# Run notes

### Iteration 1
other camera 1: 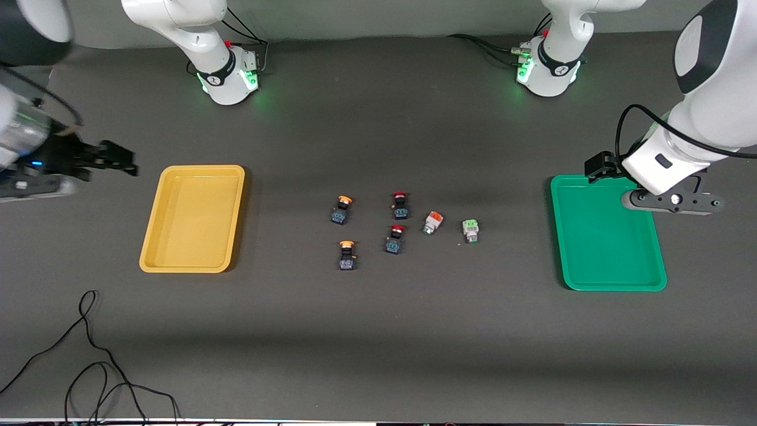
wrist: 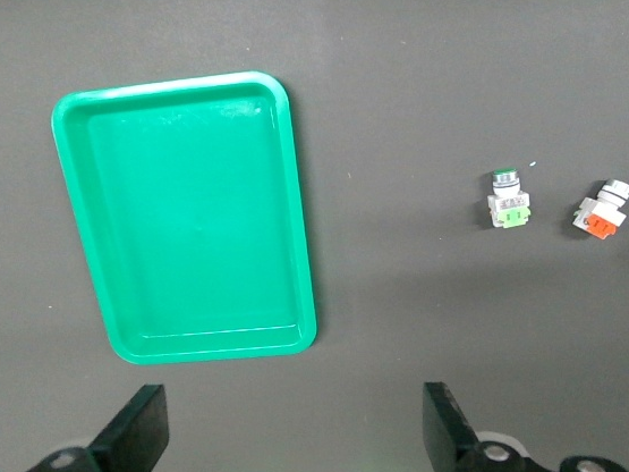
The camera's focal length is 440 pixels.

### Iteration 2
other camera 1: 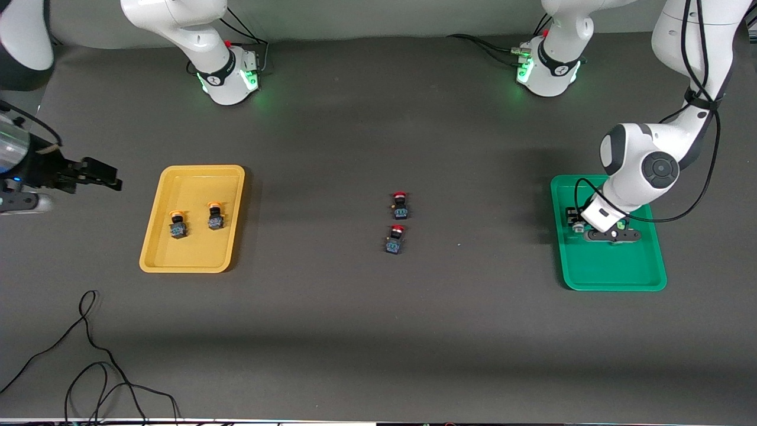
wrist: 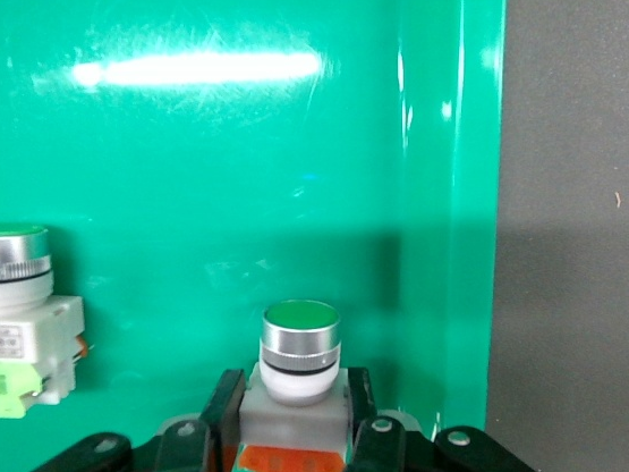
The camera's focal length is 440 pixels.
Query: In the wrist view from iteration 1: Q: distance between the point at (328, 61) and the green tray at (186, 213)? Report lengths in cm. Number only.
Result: 23.9
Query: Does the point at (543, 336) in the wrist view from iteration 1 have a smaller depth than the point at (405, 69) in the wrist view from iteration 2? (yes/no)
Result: No.
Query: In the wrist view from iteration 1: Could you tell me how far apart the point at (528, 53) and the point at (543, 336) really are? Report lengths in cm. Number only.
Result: 33.8
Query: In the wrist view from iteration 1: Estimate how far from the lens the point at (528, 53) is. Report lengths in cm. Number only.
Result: 46.3
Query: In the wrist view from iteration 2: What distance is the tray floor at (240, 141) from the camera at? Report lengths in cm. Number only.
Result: 15.6
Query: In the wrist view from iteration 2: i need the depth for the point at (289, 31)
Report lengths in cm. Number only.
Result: 15.0
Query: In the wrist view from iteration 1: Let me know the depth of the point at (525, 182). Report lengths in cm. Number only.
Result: 49.8
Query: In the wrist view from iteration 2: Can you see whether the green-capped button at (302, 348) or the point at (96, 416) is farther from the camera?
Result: point at (96, 416)
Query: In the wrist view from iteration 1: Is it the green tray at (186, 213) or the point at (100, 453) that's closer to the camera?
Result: point at (100, 453)
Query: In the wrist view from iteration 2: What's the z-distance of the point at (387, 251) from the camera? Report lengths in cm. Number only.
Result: 16.1
